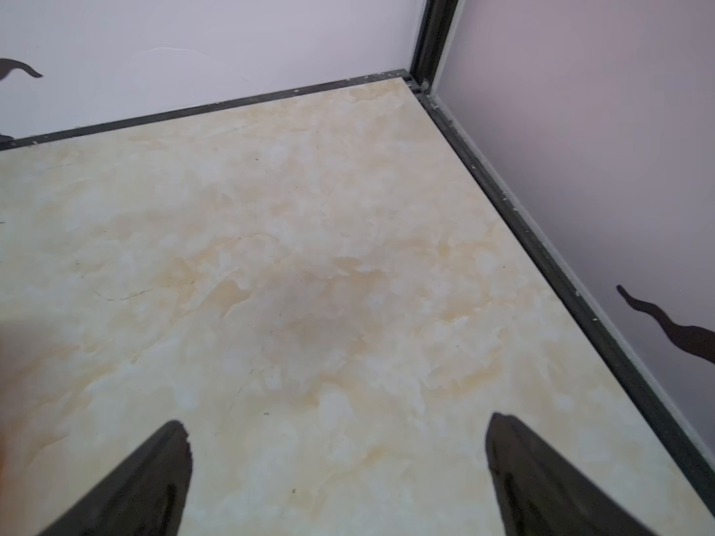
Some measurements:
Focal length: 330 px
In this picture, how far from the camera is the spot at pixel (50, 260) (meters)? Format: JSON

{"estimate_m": 0.293}

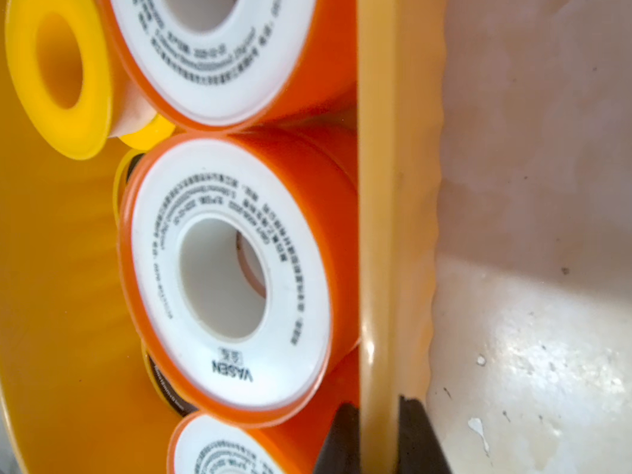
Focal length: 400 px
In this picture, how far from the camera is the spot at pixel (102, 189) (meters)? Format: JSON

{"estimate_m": 0.189}

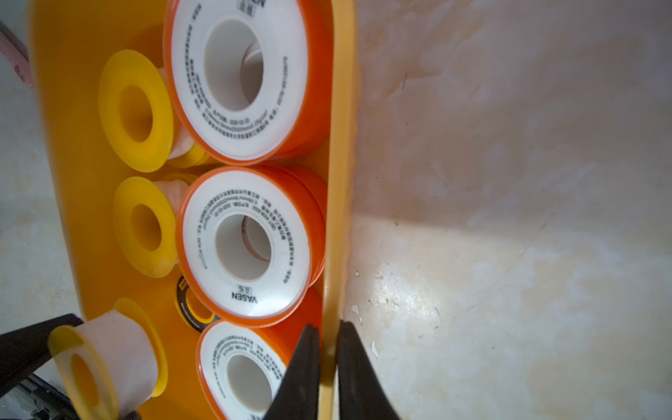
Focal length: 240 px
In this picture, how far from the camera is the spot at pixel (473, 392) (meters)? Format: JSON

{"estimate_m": 0.139}

